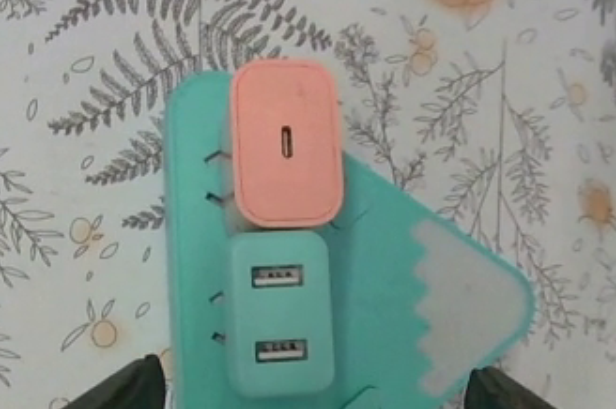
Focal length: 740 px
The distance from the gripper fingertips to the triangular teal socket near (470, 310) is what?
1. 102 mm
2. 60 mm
1. 102 mm

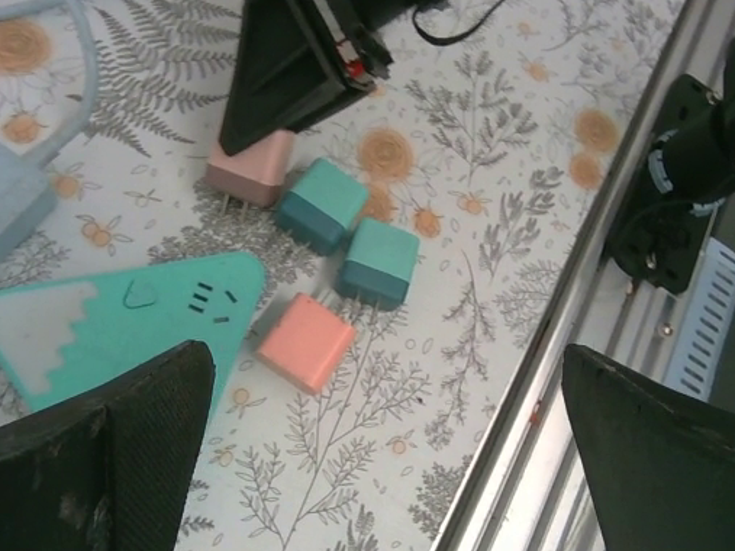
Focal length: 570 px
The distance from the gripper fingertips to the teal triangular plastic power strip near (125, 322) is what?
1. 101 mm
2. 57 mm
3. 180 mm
3. 180 mm

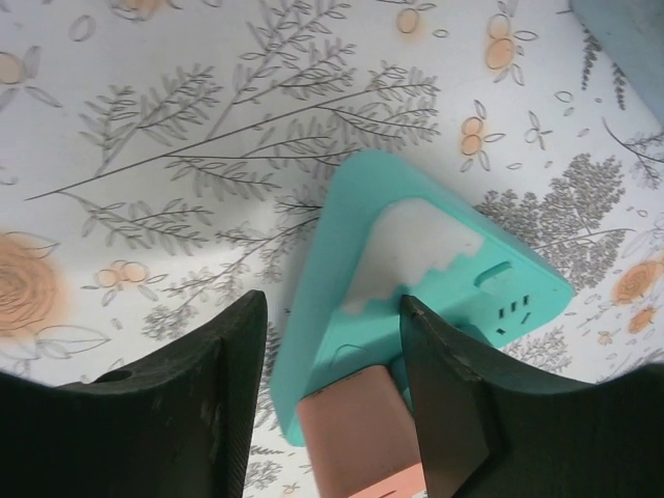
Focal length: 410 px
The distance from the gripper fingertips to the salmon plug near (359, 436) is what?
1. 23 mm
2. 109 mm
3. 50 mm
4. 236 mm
3. 50 mm

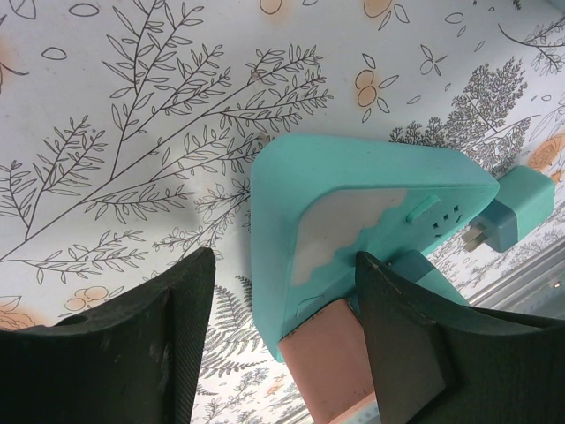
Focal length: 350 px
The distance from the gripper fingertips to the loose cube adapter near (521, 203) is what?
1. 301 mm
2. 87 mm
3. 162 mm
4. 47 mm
3. 162 mm

